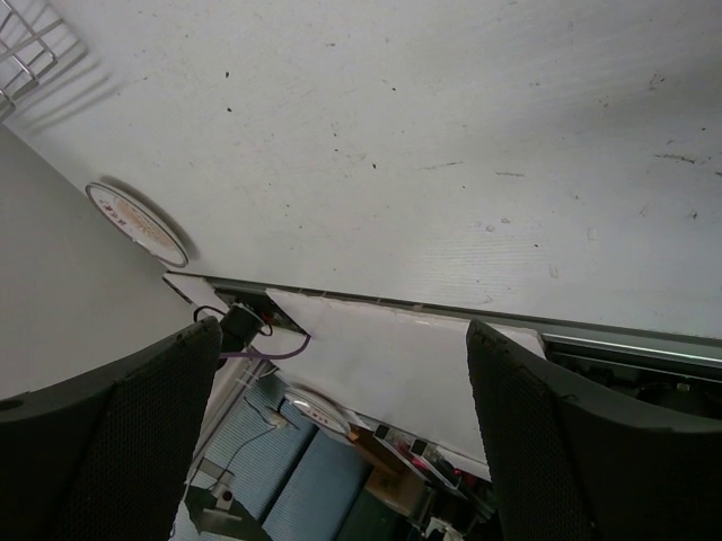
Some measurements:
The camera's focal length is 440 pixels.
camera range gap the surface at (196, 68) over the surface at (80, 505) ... 25.3 centimeters
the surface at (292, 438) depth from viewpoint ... 414.7 centimeters
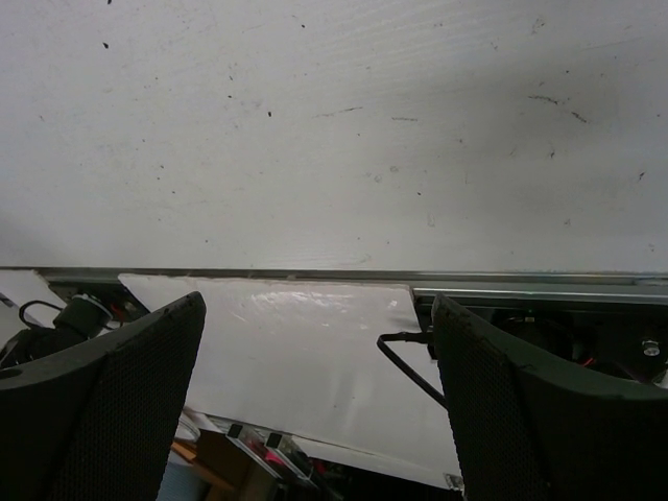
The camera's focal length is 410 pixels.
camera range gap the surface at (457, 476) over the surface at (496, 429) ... 62.6 centimeters
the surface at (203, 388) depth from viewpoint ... 81.9 centimeters
